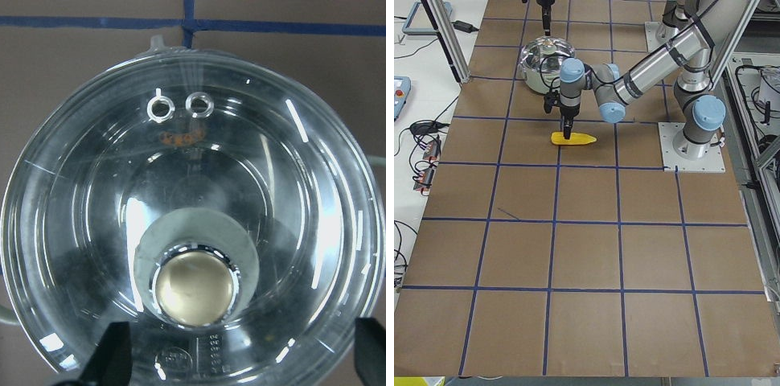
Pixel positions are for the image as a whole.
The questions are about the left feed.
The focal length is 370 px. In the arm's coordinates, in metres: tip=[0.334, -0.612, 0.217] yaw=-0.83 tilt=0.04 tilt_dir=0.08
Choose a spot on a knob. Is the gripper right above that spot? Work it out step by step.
Knob: at (195, 288)
Where the gripper would land: (235, 307)
Gap right in the picture ≈ -0.019 m
Gap up in the picture ≈ 0.010 m
Picture right, in the arm's axes = (cos(yaw), sin(yaw)) = (cos(-0.83), sin(-0.83)) = (0.675, -0.738)
Picture up, in the arm's axes = (-sin(yaw), cos(yaw)) = (0.738, 0.675)
Move = gap right × picture right + gap up × picture up = -0.019 × (0.675, -0.738) + 0.010 × (0.738, 0.675) = (-0.005, 0.021) m
New position = tip + move = (0.334, -0.612) + (-0.005, 0.021) = (0.329, -0.591) m
Distance to move = √((-0.005)² + 0.021²) = 0.022 m
Lined up (within 0.02 m)? 0.022 ≥ 0.02, so no
